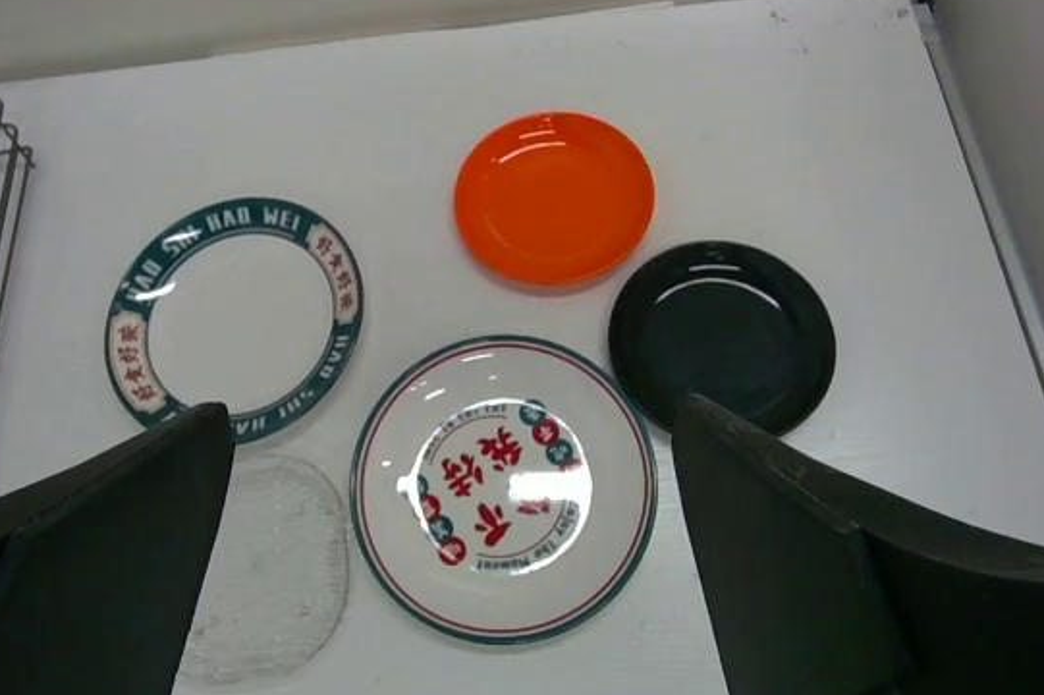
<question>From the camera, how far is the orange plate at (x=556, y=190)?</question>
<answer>59.0 cm</answer>
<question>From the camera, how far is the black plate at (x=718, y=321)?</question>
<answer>53.1 cm</answer>
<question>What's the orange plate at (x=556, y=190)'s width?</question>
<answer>14.8 cm</answer>
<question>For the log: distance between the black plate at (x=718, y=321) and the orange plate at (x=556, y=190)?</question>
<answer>15.9 cm</answer>
